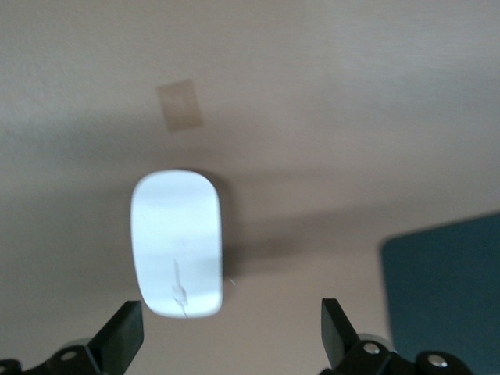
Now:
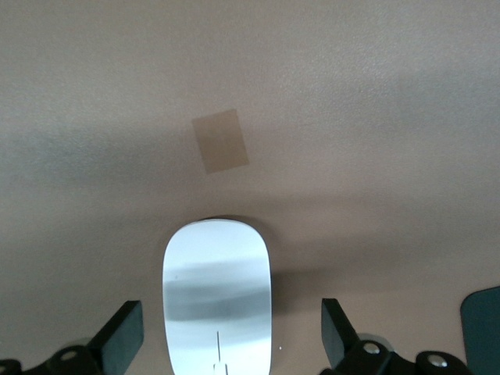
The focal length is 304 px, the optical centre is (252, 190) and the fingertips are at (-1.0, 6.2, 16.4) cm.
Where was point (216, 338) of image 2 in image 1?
[174, 265]
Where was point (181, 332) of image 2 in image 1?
[148, 263]
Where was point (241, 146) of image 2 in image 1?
[197, 110]
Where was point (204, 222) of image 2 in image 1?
[167, 172]
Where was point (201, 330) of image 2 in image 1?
[164, 262]
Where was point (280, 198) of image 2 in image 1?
[230, 155]
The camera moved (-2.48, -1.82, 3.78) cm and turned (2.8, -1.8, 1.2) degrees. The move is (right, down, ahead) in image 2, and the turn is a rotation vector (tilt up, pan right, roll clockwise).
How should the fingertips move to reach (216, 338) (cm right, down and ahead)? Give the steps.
In image 1: (174, 265)
Lens distortion: small
Without the rotation = (174, 265) rotated by (-2.8, 1.8, -1.2) degrees = (185, 282)
Shift in y = 282 − 338 = -56 px
Pixels from centre = 282 − 190 = 92 px
Depth = (focal length × move down − pixels from centre × move ahead) / shift = (304 × (-1.82) − 92 × 3.78) / (-56) = (-553.28 − 347.76) / (-56) = -901.04 / (-56) = 16.1 cm
Right of the camera = (x − centre x) × depth / focal length = (216 − 252) × 16.1 / 304 = -1.9 cm
Down from the camera = (y − centre y) × depth / focal length = (338 − 190) × 16.1 / 304 = 7.8 cm
Offset = (right, down, depth) − fingertips = (-1.9, 7.8, 16.1) − (-1.0, 6.2, 16.4) = (-0.9, 1.6, -0.3) cm
Between the fingers? maybe
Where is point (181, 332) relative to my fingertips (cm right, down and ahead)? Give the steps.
In image 1: (148, 263)
Lens distortion: small
Without the rotation = (148, 263) rotated by (-2.8, 1.8, -1.2) degrees = (159, 280)
Shift in y = 280 − 332 = -52 px
Pixels from centre = 280 − 190 = 90 px
Depth = (focal length × move down − pixels from centre × move ahead) / shift = (304 × (-1.82) − 90 × 3.78) / (-52) = (-553.28 − 340.2) / (-52) = -893.48 / (-52) = 17.2 cm
Right of the camera = (x − centre x) × depth / focal length = (181 − 252) × 17.2 / 304 = -4.0 cm
Down from the camera = (y − centre y) × depth / focal length = (332 − 190) × 17.2 / 304 = 8.0 cm
Offset = (right, down, depth) − fingertips = (-4.0, 8.0, 17.2) − (-1.0, 6.2, 16.4) = (-3.0, 1.8, 0.8) cm
Between the fingers? no
